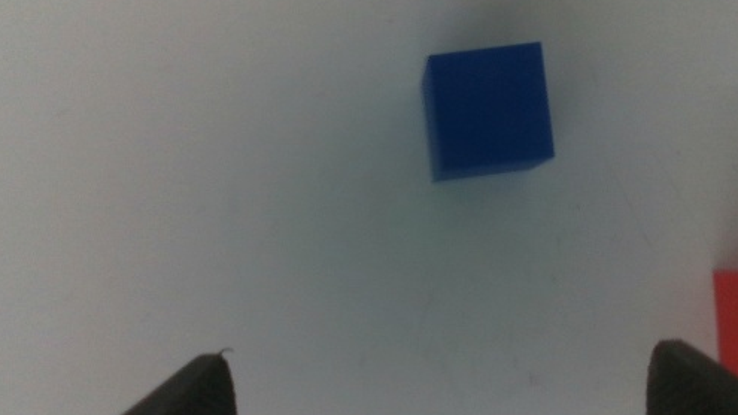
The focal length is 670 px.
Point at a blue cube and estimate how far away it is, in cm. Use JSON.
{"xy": [485, 85], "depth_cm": 28.4}
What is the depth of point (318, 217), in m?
0.328
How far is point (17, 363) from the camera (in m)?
0.318
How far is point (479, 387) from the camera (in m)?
0.326
